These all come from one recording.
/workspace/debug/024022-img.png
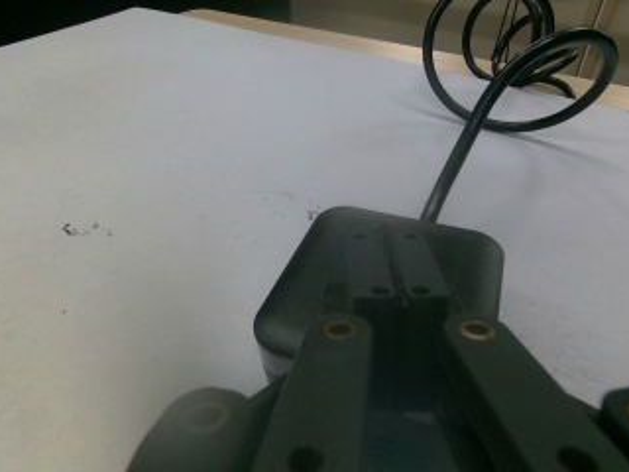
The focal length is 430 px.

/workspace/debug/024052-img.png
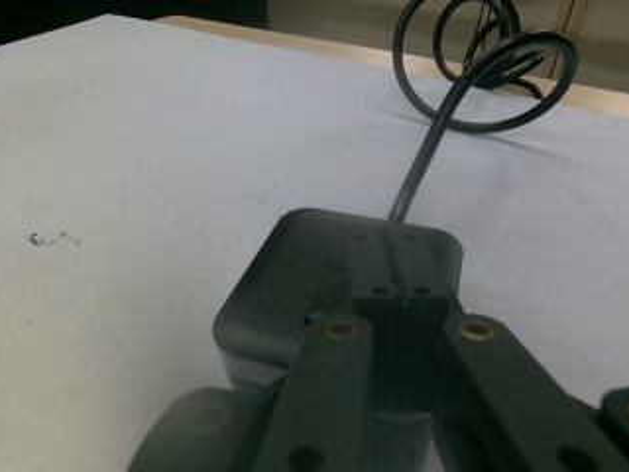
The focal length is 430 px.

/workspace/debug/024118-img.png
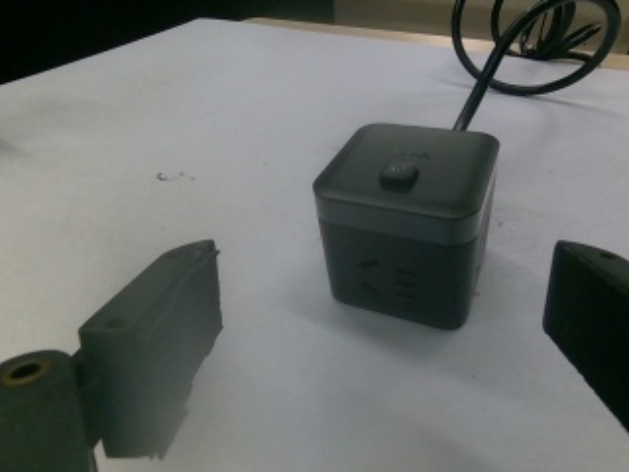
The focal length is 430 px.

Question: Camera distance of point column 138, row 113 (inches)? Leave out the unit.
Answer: 15.4

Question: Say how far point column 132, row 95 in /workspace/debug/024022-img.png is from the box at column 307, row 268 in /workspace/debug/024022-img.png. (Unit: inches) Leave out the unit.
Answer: 12.6

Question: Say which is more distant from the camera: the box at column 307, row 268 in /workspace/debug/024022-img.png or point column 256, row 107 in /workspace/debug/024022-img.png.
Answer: point column 256, row 107 in /workspace/debug/024022-img.png

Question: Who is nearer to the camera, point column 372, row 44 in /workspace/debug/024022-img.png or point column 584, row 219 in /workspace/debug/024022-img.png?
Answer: point column 584, row 219 in /workspace/debug/024022-img.png

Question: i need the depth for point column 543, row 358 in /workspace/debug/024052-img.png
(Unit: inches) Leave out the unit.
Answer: 6.1

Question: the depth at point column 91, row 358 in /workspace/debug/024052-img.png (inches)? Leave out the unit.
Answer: 6.8

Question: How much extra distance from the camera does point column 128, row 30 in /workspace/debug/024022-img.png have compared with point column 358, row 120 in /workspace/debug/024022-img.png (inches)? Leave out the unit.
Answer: 8.0

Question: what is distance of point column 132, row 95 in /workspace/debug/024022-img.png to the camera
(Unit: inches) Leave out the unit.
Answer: 14.4

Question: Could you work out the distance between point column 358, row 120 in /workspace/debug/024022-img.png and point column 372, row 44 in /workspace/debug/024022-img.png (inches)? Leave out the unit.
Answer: 8.5

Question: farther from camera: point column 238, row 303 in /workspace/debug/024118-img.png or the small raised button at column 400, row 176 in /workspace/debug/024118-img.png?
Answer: point column 238, row 303 in /workspace/debug/024118-img.png

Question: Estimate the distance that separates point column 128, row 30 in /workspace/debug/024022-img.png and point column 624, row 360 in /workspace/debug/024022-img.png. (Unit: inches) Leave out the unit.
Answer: 22.2

